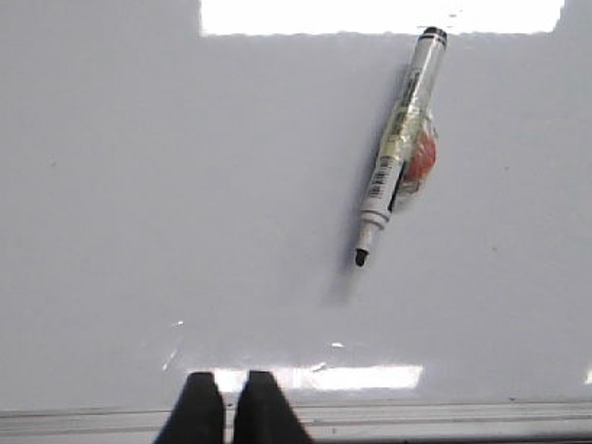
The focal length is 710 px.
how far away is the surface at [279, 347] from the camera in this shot Approx. 13.6 in.
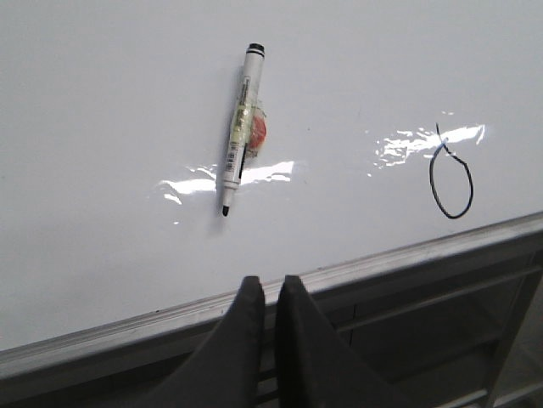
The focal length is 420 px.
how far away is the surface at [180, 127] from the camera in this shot Approx. 13.2 in.
